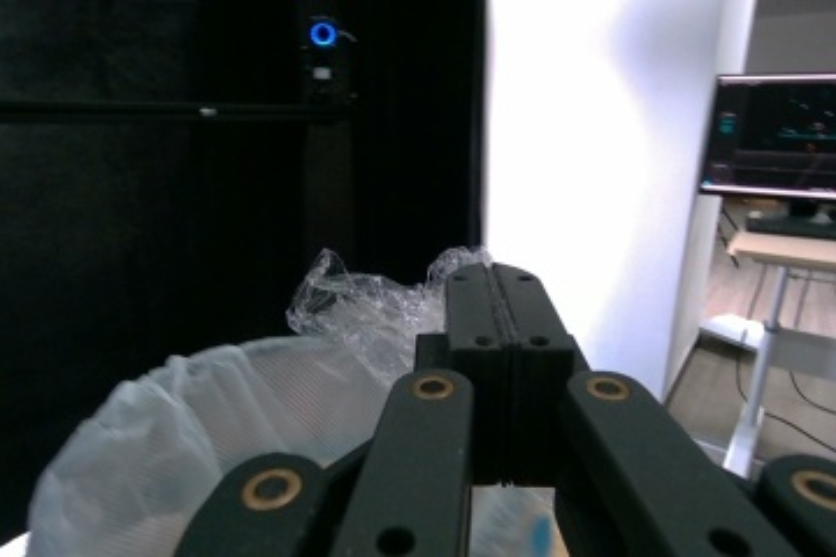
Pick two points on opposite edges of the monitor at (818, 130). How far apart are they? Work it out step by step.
Real size ≈ 34.1 cm
Endpoints: (818, 75), (818, 200)
Size in pixels = 200 − 75 = 125 px
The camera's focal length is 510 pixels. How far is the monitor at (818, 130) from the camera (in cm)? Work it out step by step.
Distance from the camera = focal length × real size ÷ size in pixels = 510 × 34.1 ÷ 125 = 139.1 cm
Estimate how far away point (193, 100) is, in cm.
116.9
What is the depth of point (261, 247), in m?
1.40
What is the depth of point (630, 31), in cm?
147.6
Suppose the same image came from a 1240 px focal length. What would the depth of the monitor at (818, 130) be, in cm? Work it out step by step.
Distance from the camera = focal length × real size ÷ size in pixels = 1240 × 34.1 ÷ 125 = 338.3 cm
